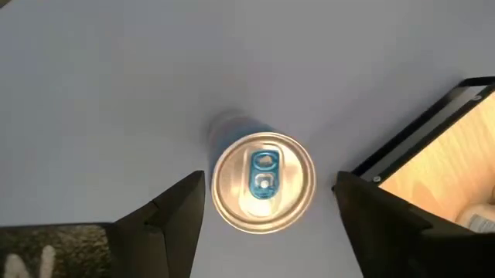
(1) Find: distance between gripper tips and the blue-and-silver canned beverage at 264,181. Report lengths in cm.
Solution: 1.1 cm
